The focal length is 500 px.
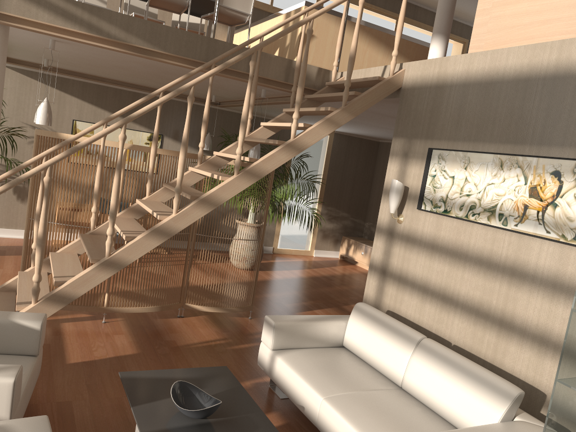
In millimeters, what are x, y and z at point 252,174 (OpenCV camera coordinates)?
(-270, -317, 3768)

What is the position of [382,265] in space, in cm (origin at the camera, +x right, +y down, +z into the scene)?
(81, 42, 427)

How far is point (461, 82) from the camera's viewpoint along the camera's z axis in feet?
12.1

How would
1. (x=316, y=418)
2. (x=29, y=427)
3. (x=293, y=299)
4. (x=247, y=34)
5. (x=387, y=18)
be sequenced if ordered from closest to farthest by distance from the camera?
(x=29, y=427) < (x=316, y=418) < (x=293, y=299) < (x=247, y=34) < (x=387, y=18)

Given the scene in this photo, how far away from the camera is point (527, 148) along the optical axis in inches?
124

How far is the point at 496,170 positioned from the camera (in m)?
3.32

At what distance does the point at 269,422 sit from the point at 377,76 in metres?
2.88

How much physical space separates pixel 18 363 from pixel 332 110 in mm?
2821

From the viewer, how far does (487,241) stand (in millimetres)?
3346

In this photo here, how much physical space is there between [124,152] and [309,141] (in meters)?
1.66

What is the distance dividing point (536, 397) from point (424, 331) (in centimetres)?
96

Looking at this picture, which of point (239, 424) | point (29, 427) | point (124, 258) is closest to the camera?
point (29, 427)

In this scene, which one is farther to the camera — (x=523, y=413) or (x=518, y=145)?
(x=518, y=145)

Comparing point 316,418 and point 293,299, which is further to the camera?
point 293,299

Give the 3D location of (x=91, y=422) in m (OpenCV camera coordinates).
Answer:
(-1.17, 1.23, 2.97)

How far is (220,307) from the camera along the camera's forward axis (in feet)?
16.6

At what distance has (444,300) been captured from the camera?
363 centimetres

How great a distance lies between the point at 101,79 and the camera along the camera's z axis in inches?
287

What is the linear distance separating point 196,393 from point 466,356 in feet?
6.04

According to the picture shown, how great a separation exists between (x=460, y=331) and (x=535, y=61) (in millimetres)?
1839

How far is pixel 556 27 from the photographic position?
10.7 feet

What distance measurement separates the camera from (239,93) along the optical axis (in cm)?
646

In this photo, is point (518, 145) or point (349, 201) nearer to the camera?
point (518, 145)
